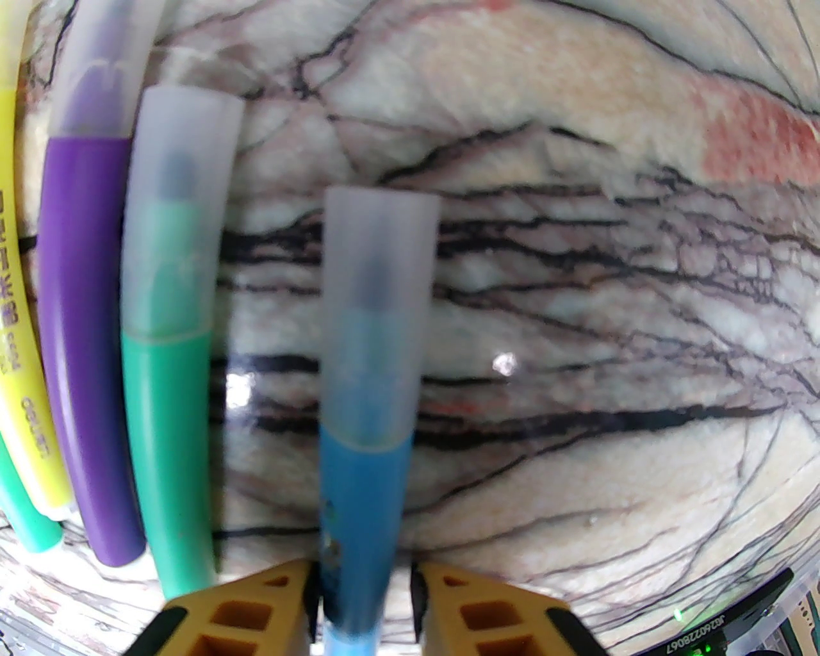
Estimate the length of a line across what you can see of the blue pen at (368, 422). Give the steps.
Physical span ~ 1.4 cm
Endpoints: (320, 420), (414, 425)
Span in the image = sqrt((414 - 320)**2 + (425 - 420)**2) = 94 px
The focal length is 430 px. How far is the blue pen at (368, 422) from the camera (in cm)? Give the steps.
Distance = focal length * physical span / span in the image = 430 * 1.4 / 94 = 6.4 cm
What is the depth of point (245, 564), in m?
0.09
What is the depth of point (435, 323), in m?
0.07
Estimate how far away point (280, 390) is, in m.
0.07
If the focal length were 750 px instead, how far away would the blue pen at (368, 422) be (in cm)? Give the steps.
Distance = focal length * physical span / span in the image = 750 * 1.4 / 94 = 11.2 cm
